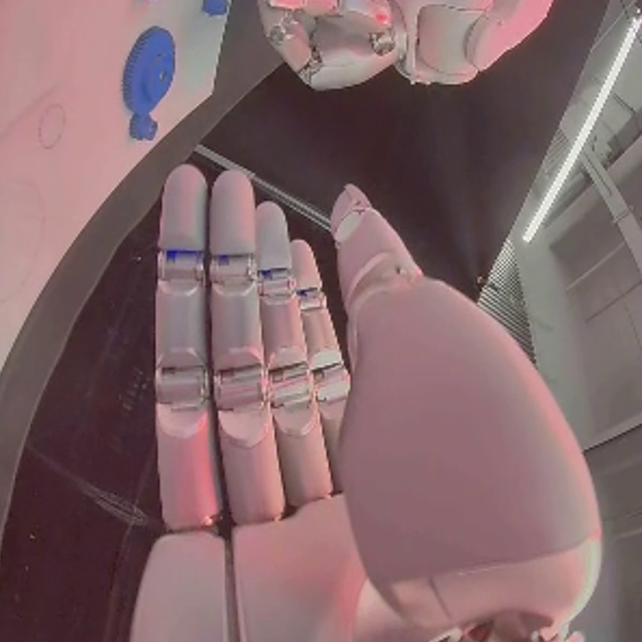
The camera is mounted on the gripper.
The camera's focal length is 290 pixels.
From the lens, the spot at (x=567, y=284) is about 198.4 cm away.
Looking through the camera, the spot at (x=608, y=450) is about 119.7 cm away.
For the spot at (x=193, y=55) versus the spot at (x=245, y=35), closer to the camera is the spot at (x=193, y=55).
